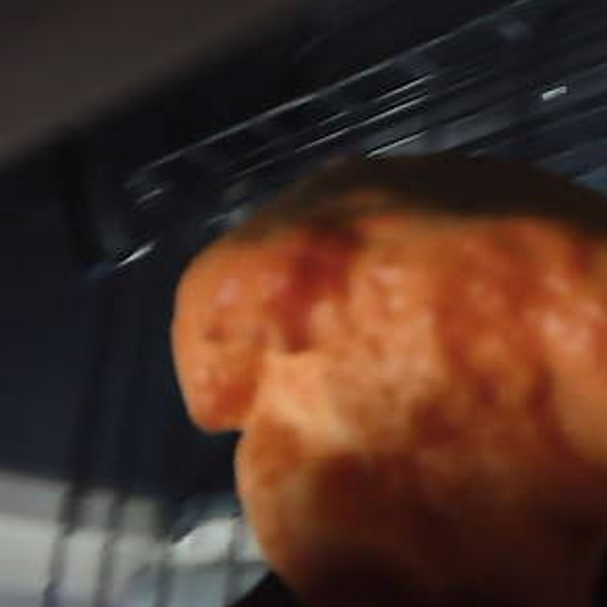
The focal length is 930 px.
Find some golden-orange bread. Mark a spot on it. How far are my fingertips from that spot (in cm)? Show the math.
Where the fingertips would meet: pixel (451, 483), depth ≈ 12.3 cm
Golden-orange bread: pixel (461, 360), depth ≈ 7.1 cm
Ahead = object depth − fingertip depth = 7.1 − 12.3 = -5.2 cm
Right of the fingertips ≈ 0.0 cm
Down from the fingertips ≈ -2.2 cm
Total distance = √(ahead² + right² + down²) = √((-5.2)² + 0.0² + (-2.2)²) = 5.6 cm
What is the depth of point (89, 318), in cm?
24.7
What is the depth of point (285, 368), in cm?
7.5
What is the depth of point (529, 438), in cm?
7.1
